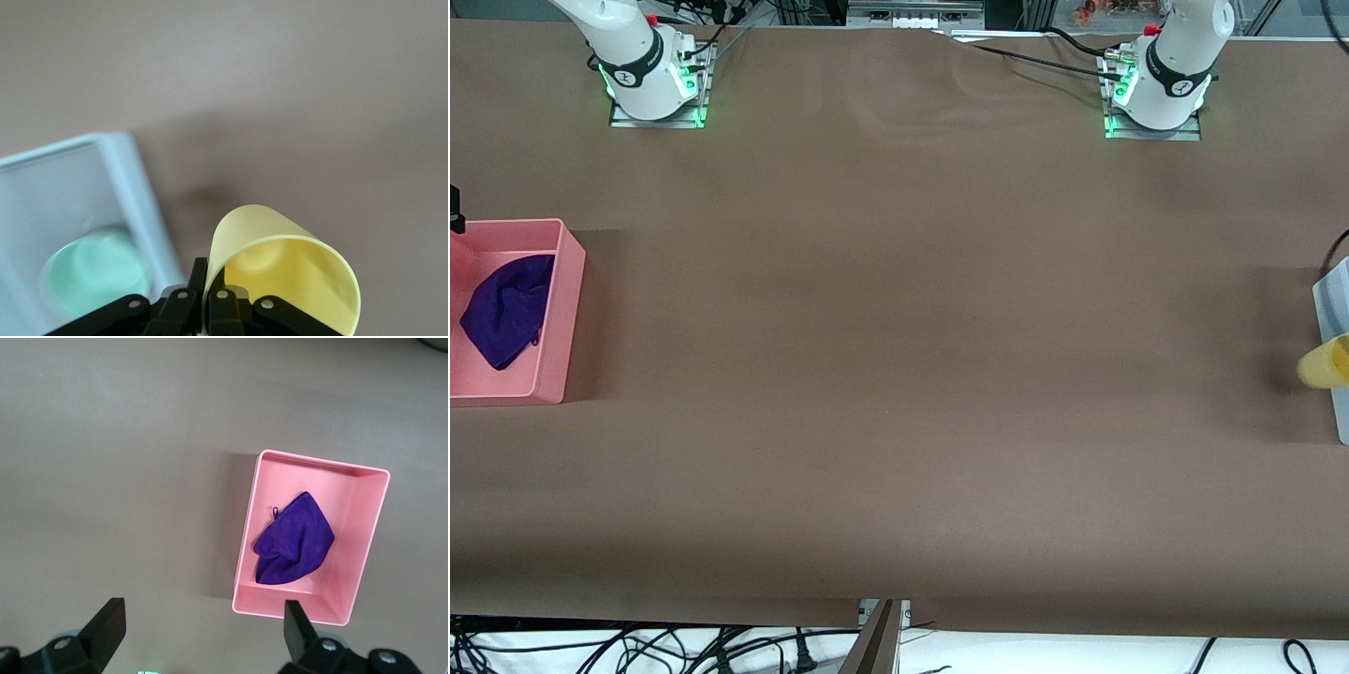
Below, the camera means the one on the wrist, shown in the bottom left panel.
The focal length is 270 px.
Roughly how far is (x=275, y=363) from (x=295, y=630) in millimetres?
533

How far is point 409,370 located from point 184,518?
1.798ft

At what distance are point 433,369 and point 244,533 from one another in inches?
19.75

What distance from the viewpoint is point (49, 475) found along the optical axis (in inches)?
22.25

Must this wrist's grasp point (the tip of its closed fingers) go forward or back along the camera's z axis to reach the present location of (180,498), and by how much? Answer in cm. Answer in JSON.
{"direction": "forward", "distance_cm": 41.7}

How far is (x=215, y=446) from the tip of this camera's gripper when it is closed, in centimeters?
43.8

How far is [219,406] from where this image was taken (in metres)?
0.55

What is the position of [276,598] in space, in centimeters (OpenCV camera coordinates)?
(11.2, 20.2, 59.5)

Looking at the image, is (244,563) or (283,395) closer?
(283,395)

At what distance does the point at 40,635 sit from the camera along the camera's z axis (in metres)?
0.64

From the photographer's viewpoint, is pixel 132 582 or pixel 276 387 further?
pixel 132 582

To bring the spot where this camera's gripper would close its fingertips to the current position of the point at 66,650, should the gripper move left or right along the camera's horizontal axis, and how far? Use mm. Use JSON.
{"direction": "left", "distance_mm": 50}

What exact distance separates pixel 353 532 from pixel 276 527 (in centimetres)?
16.1

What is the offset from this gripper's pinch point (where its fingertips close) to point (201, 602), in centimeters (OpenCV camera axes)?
(-4.5, 16.6, 47.2)

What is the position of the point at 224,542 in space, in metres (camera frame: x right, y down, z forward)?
(-0.002, 0.080, 0.606)

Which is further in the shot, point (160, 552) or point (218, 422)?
point (160, 552)

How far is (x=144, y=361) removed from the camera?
20.66 inches

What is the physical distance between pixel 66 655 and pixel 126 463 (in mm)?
508

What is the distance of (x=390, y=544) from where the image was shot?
0.61 meters

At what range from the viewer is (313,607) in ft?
1.91

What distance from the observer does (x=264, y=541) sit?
1.959 ft

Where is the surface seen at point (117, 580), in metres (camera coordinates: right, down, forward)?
(-0.247, 0.168, 0.618)

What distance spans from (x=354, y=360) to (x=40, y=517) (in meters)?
0.73

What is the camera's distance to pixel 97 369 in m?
0.53

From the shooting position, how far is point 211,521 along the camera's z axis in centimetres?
59.4
